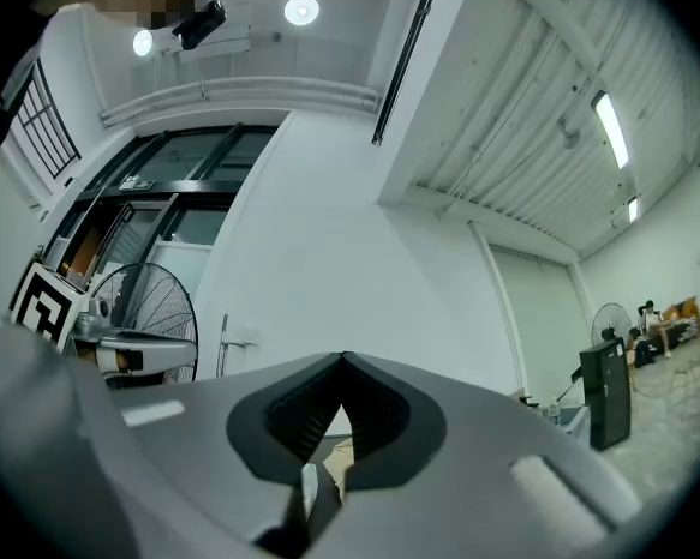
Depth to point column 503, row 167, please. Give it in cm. Roughly 124 centimeters
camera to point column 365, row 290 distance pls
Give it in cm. Roughly 109 centimeters
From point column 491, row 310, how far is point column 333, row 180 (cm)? Roughly 175 centimeters
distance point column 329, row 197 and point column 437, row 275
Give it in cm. Roughly 104 centimeters
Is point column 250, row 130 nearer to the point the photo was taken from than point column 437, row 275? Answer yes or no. No
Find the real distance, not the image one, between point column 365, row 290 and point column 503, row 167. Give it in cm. Roughly 178 centimeters
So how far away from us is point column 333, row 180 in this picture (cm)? Roughly 147 centimeters
